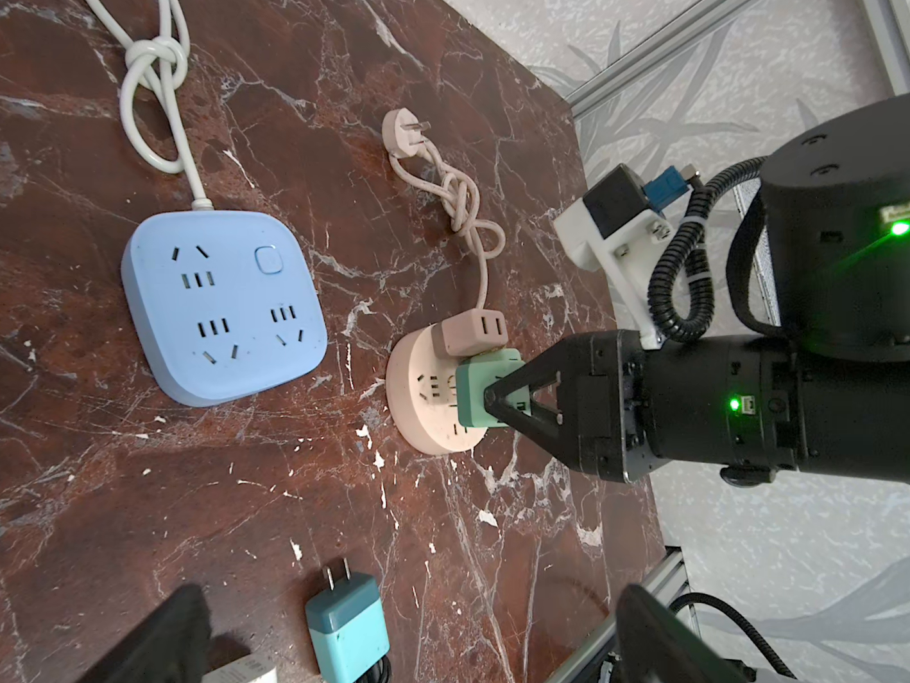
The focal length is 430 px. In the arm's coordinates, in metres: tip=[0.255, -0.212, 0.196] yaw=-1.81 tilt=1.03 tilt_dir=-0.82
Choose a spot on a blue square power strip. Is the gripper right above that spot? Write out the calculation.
Blue square power strip: pixel (222, 299)
Going straight down, the gripper lands at: (167, 565)
Offset right in the picture ≈ -0.003 m
Offset up in the picture ≈ 0.128 m
Picture right, in the arm's axes = (cos(yaw), sin(yaw)) = (cos(-1.81), sin(-1.81)) = (-0.237, -0.972)
Picture up, in the arm's axes = (-sin(yaw), cos(yaw)) = (0.972, -0.237)
Move = offset right · picture right + offset up · picture up = -0.003 · (-0.237, -0.972) + 0.128 · (0.972, -0.237) = (0.125, -0.027) m
New position = tip + move = (0.255, -0.212) + (0.125, -0.027) = (0.380, -0.239) m
Distance to move = √(0.125² + (-0.027)²) = 0.128 m
Lined up (within 0.02 m)? 0.128 ≥ 0.02, so no
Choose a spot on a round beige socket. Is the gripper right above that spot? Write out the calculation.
Round beige socket: pixel (418, 371)
Going straight down, the gripper lands at: (167, 565)
Offset right in the picture ≈ 0.146 m
Offset up in the picture ≈ 0.122 m
Picture right, in the arm's axes = (cos(yaw), sin(yaw)) = (cos(-1.81), sin(-1.81)) = (-0.237, -0.972)
Picture up, in the arm's axes = (-sin(yaw), cos(yaw)) = (0.972, -0.237)
Move = offset right · picture right + offset up · picture up = 0.146 · (-0.237, -0.972) + 0.122 · (0.972, -0.237) = (0.084, -0.171) m
New position = tip + move = (0.255, -0.212) + (0.084, -0.171) = (0.339, -0.383) m
Distance to move = √(0.084² + (-0.171)²) = 0.191 m
Lined up (within 0.02 m)? 0.191 ≥ 0.02, so no
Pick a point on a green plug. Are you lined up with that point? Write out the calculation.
Green plug: pixel (491, 365)
Going straight down, the gripper lands at: (167, 565)
Offset right in the picture ≈ 0.169 m
Offset up in the picture ≈ 0.118 m
Picture right, in the arm's axes = (cos(yaw), sin(yaw)) = (cos(-1.81), sin(-1.81)) = (-0.237, -0.972)
Picture up, in the arm's axes = (-sin(yaw), cos(yaw)) = (0.972, -0.237)
Move = offset right · picture right + offset up · picture up = 0.169 · (-0.237, -0.972) + 0.118 · (0.972, -0.237) = (0.075, -0.192) m
New position = tip + move = (0.255, -0.212) + (0.075, -0.192) = (0.330, -0.404) m
Distance to move = √(0.075² + (-0.192)²) = 0.206 m
Lined up (within 0.02 m)? 0.206 ≥ 0.02, so no
